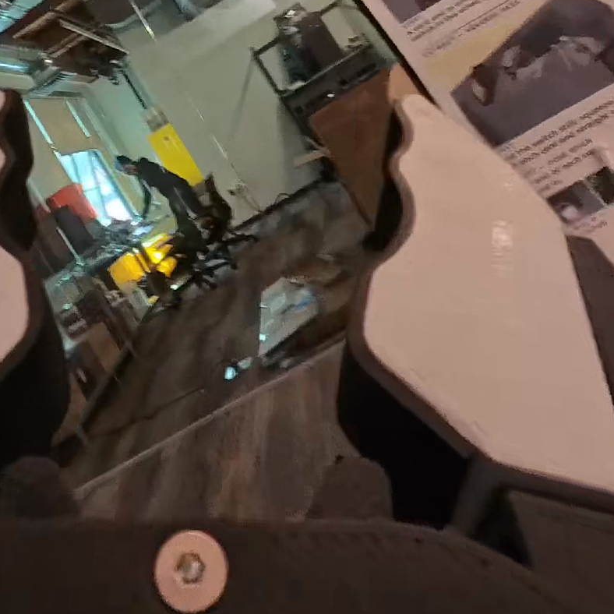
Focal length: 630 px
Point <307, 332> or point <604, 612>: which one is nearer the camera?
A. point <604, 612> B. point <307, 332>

A

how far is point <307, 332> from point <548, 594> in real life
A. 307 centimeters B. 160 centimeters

A

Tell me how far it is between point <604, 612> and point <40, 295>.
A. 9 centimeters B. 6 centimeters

B

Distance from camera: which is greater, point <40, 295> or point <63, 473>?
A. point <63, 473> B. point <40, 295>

A

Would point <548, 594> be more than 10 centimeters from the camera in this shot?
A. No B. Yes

A

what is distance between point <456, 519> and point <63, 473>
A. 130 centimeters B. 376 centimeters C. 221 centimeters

B

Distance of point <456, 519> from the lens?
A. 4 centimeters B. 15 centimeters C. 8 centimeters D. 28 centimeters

C

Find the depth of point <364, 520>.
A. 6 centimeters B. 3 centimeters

A

